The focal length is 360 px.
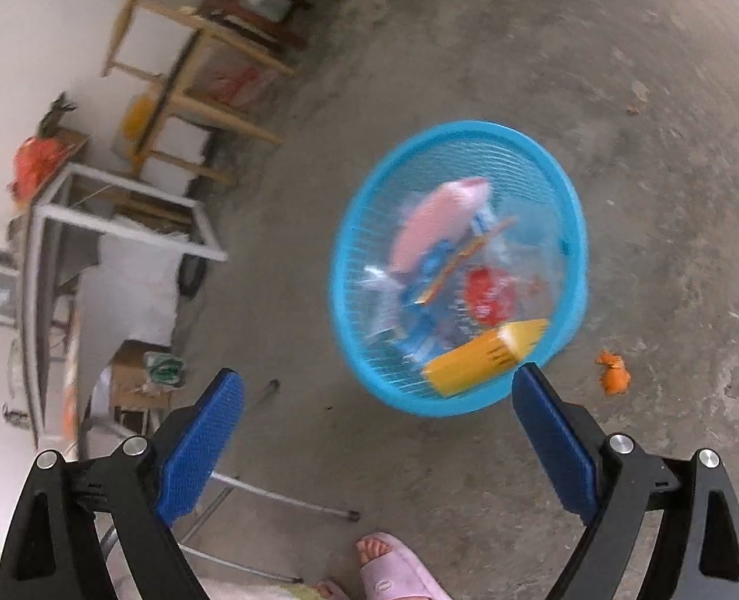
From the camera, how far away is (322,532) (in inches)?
24.92

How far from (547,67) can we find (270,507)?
3.576 feet

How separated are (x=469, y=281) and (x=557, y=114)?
329 mm

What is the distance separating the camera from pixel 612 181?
1.145ft

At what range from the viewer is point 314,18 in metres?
1.106

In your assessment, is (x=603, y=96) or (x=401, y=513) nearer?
(x=603, y=96)

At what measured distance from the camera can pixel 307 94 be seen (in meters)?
0.969

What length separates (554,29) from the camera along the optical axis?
1.337ft

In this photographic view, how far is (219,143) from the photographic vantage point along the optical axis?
155.7 centimetres

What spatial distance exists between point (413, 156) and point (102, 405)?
176.9cm

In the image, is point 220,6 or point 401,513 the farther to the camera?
point 220,6

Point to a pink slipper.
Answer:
(409, 583)

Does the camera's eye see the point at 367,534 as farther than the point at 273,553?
No

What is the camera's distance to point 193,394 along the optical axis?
1265mm

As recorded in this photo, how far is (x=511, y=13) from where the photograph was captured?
47.0 cm

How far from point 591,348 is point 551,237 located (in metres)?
0.208

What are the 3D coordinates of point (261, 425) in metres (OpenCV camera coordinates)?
(-0.273, 0.323, 0.848)

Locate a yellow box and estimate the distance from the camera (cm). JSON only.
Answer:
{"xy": [484, 356], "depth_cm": 23.2}

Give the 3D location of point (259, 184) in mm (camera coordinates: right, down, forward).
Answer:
(-359, -371, 1083)
